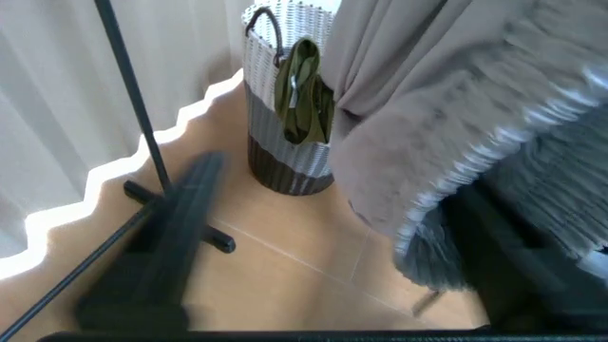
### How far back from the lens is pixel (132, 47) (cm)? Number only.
85

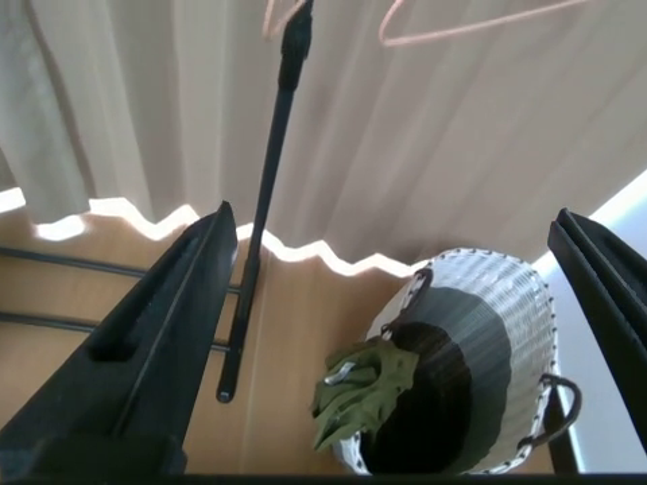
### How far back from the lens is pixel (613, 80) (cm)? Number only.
79

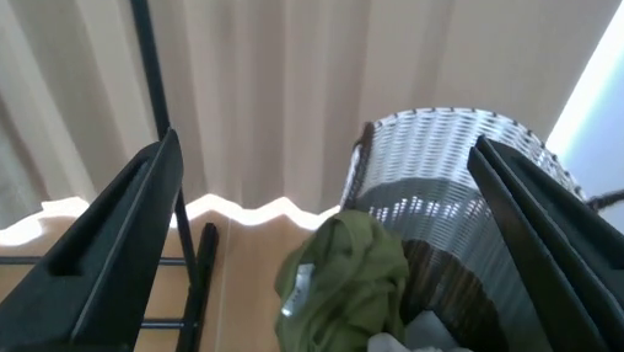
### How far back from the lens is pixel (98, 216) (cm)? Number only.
14

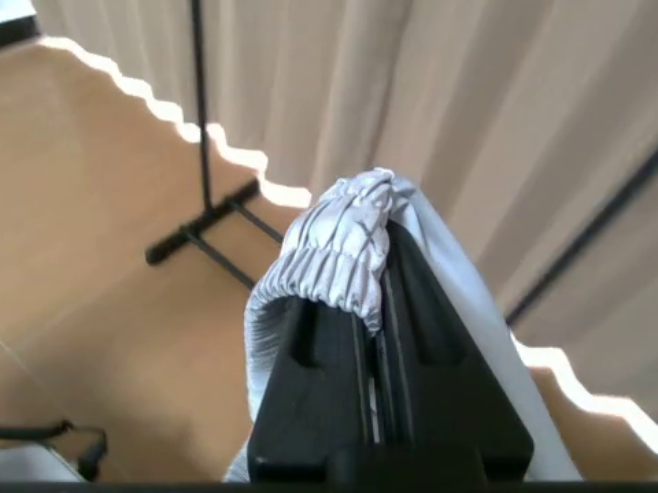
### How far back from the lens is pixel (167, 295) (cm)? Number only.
106

